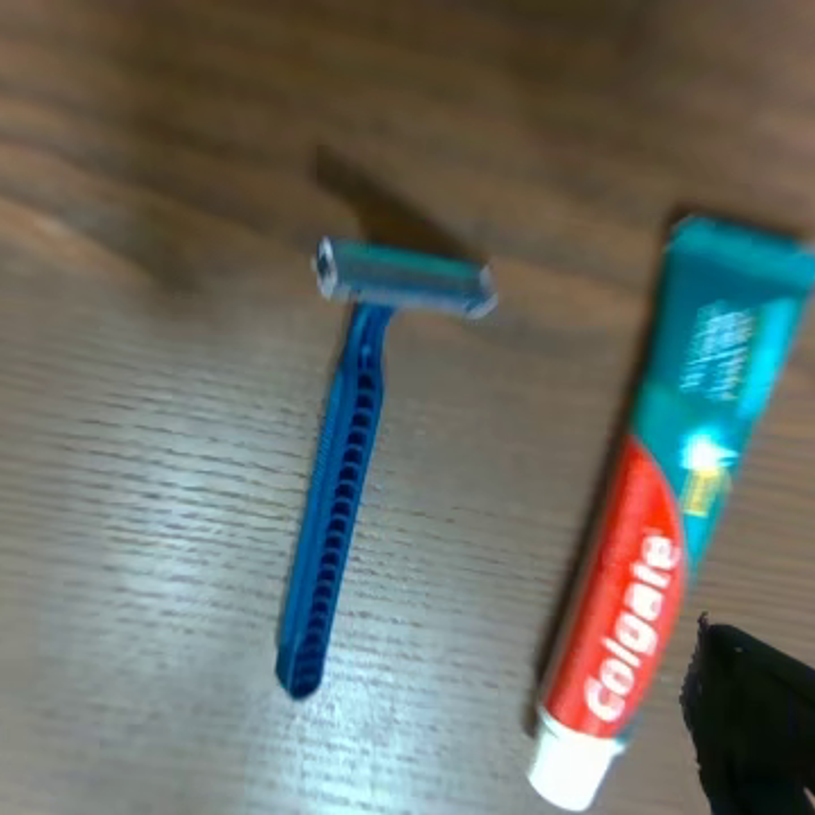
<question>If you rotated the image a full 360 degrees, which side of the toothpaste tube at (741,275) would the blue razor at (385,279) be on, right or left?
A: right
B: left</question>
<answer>B</answer>
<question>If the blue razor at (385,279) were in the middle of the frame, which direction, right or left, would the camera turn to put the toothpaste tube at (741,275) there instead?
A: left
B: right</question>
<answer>B</answer>
